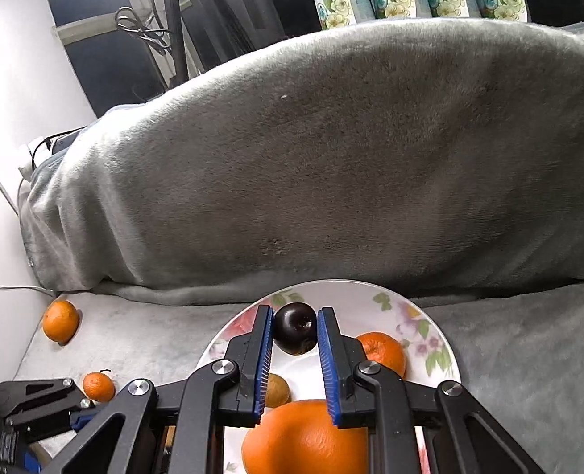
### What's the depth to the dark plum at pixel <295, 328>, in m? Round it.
About 0.12 m.

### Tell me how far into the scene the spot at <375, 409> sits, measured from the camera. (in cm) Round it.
Somewhere near 6 cm.

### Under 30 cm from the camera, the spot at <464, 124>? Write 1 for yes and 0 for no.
1

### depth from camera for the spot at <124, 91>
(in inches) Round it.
Around 26 in.

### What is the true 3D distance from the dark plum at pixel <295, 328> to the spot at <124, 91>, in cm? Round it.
Close to 92 cm.

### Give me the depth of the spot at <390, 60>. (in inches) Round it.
Looks like 4 in.

